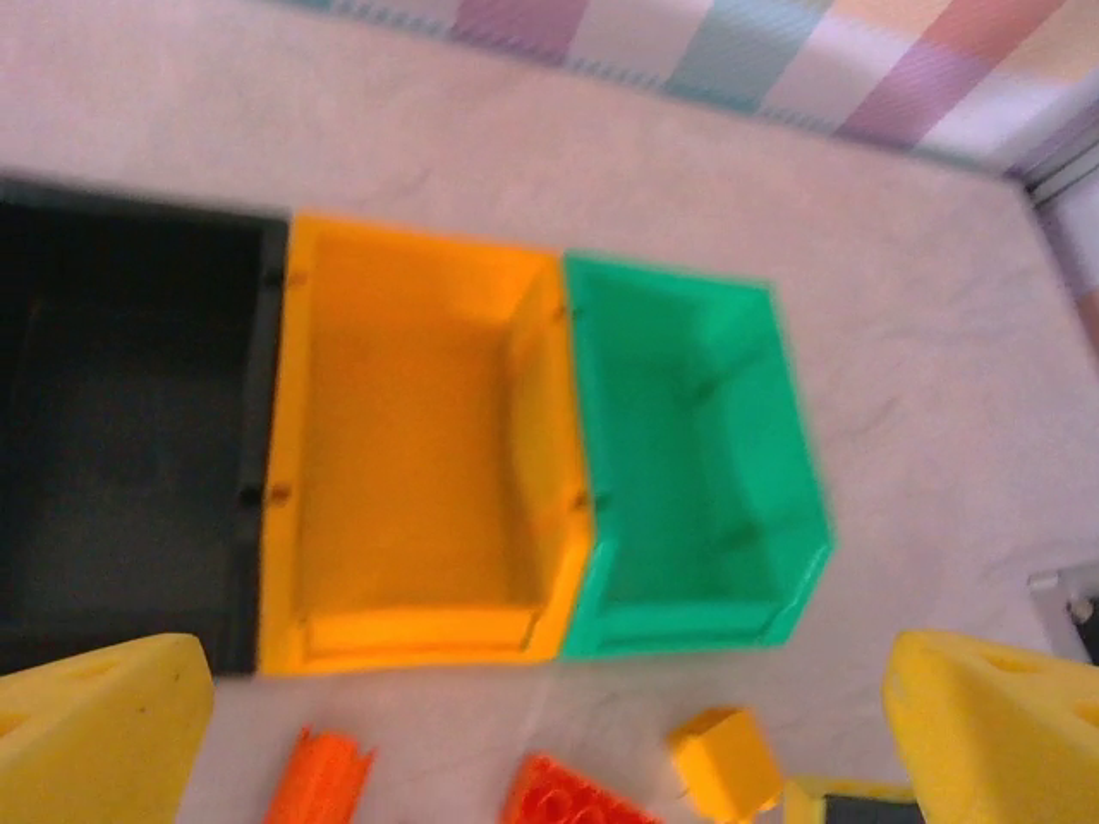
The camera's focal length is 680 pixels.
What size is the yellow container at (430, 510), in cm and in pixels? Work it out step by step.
True size ~ 18.0 cm
Edges: (421, 664), (441, 238)
Size in pixels = sqrt((441 - 421)**2 + (664 - 238)**2) = 426 px
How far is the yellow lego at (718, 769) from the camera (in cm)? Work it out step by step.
True size ~ 4.0 cm
Edges: (688, 784), (767, 747)
Size in pixels = sqrt((767 - 688)**2 + (784 - 747)**2) = 87 px
Distance = focal length * true size / size in pixels = 680 * 4.0 / 87 = 31.3 cm
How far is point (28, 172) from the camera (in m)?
0.333
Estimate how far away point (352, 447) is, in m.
0.325
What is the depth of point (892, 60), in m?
0.537
